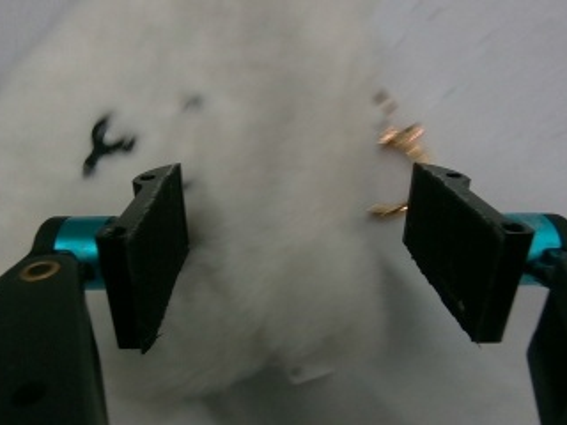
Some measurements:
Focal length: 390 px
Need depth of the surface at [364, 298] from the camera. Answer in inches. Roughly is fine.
4 inches.
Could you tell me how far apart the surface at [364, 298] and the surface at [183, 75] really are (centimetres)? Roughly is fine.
11 centimetres.
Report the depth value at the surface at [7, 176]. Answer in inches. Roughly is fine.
5 inches.
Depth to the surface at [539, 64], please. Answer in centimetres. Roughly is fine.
13 centimetres.
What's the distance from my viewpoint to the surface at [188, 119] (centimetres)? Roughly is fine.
14 centimetres.
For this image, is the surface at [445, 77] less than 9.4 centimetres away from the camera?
No.
